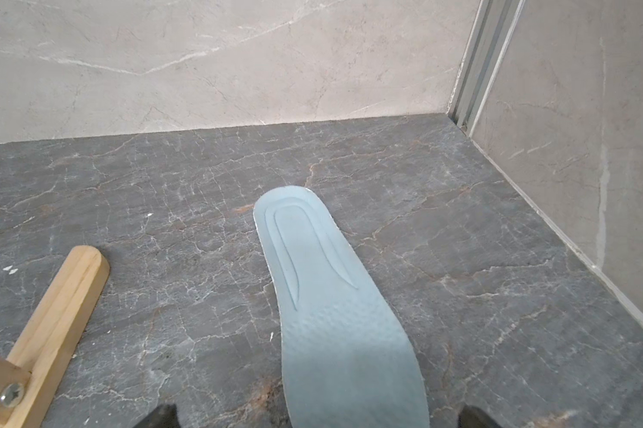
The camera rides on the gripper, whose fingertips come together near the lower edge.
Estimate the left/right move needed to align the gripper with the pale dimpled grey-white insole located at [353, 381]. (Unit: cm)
right: 1.8
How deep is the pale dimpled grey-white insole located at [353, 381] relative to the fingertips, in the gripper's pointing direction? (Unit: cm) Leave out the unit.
6.5
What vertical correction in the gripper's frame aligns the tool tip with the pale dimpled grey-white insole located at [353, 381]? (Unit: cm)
down: 5.7
